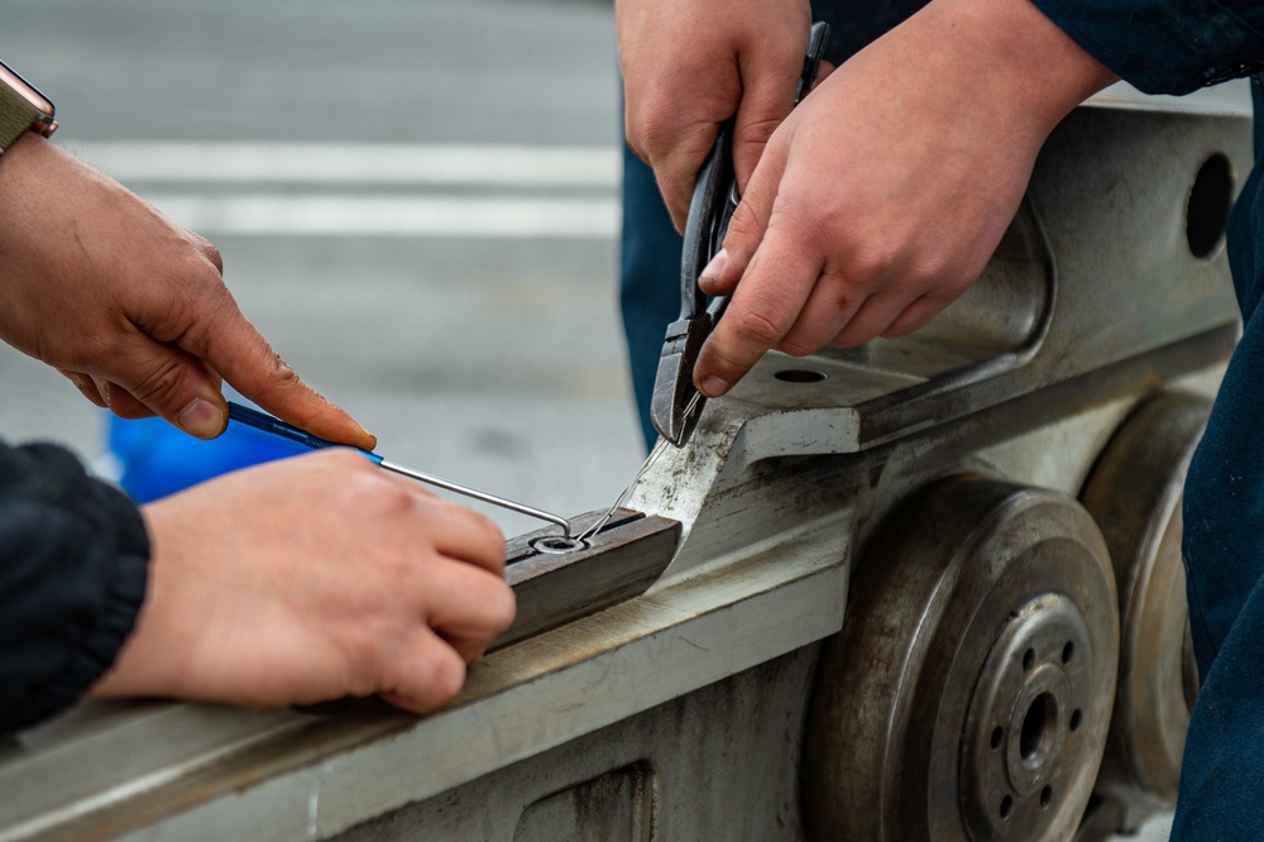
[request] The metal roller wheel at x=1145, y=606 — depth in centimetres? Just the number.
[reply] 80.4
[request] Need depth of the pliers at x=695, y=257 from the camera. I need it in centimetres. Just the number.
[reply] 70.4
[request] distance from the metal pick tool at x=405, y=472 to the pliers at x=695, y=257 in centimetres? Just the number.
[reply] 12.2
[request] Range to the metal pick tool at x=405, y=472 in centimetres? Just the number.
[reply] 66.4
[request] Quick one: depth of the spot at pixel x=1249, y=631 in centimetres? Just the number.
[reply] 62.3
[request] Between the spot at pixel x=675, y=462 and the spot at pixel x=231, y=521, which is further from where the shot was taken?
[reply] spot at pixel x=675, y=462
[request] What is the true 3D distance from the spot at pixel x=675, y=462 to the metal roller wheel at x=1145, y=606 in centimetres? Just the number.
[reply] 22.8
